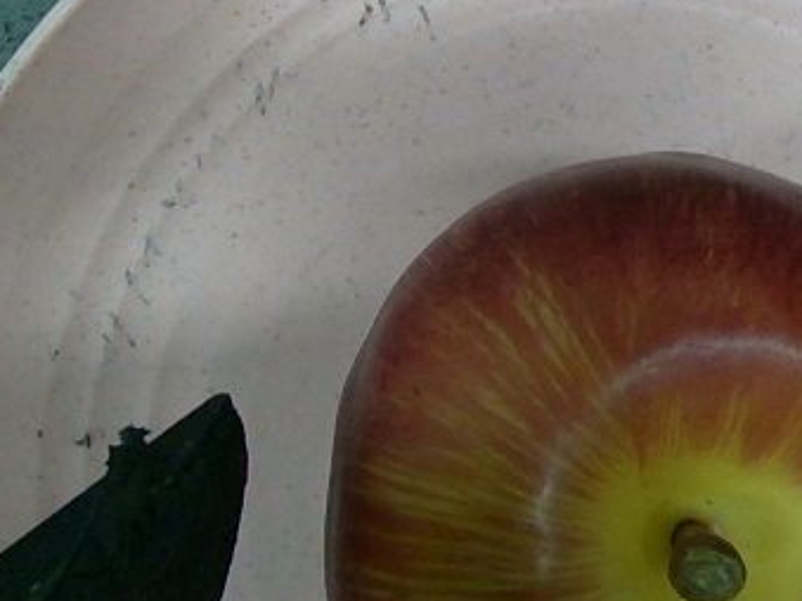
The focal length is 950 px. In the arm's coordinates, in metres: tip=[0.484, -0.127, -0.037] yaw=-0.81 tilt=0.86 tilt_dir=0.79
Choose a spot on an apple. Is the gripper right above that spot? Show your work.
Apple: pixel (694, 526)
Spot straight below the gripper: (638, 434)
Offset right in the picture ≈ 0.004 m
Offset up in the picture ≈ -0.011 m
Picture right, in the arm's axes = (cos(yaw), sin(yaw)) = (cos(-0.81), sin(-0.81)) = (0.689, -0.724)
Picture up, in the arm's axes = (-sin(yaw), cos(yaw)) = (0.724, 0.689)
Move = offset right × picture right + offset up × picture up = 0.004 × (0.689, -0.724) + (-0.011) × (0.724, 0.689) = (-0.005, -0.010) m
Target = tip + move = (0.484, -0.127) + (-0.005, -0.010) = (0.479, -0.137) m
Distance to move = √((-0.005)² + (-0.010)²) = 0.011 m
Lined up (within 0.02 m)? 0.011 < 0.02, so yes
